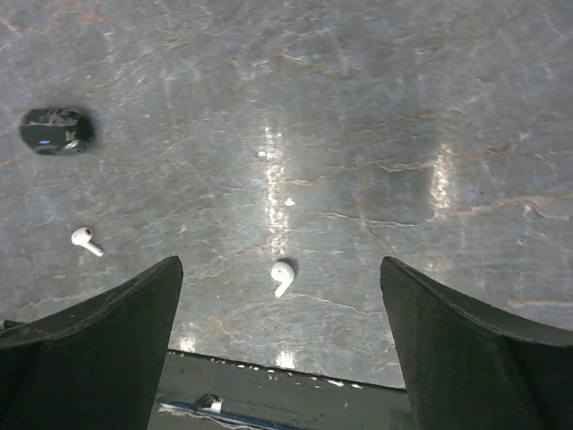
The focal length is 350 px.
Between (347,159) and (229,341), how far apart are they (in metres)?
0.193

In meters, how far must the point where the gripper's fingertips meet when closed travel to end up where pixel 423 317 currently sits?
0.063

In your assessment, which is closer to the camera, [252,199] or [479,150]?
[479,150]

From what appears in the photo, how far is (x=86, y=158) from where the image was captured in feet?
1.018

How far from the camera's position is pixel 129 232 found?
317 mm

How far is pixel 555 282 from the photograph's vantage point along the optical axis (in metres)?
0.226

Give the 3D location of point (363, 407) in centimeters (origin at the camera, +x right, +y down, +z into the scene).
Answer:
(6.5, 16.0, 29.0)

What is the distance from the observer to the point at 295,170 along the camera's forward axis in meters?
0.258

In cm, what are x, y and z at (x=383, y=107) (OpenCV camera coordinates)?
(6.5, -7.1, 23.0)

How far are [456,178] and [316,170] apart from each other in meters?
0.093

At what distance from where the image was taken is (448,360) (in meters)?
0.089

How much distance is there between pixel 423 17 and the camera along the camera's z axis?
211mm

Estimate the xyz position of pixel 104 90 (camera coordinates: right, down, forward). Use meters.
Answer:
(-0.150, -0.104, 0.287)

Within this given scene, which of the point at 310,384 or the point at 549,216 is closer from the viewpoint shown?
the point at 549,216

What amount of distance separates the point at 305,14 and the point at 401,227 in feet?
0.518

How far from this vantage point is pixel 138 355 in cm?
10.4

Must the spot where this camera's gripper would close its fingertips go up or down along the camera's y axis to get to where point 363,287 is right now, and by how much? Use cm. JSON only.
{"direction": "down", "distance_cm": 3.3}

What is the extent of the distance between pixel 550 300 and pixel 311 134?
19.5 centimetres

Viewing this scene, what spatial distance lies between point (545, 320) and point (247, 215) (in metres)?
0.222

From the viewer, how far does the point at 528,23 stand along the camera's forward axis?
19.7 centimetres

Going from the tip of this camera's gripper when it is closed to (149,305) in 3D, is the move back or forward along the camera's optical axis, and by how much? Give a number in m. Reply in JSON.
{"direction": "back", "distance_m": 0.035}

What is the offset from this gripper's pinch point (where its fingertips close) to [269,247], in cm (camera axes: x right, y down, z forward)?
(-1.0, 0.5, 13.1)

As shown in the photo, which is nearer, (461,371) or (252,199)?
(461,371)

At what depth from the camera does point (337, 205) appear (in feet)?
0.839

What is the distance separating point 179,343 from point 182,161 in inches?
6.85

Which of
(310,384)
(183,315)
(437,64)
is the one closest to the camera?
(437,64)

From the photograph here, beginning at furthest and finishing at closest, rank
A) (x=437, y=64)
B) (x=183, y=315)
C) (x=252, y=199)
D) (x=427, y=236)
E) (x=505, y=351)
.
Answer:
(x=183, y=315)
(x=252, y=199)
(x=427, y=236)
(x=437, y=64)
(x=505, y=351)
